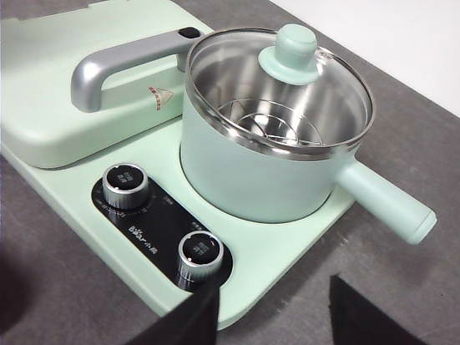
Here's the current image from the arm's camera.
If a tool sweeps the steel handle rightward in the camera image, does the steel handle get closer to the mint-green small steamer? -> yes
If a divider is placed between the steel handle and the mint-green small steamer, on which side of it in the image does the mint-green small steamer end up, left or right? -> right
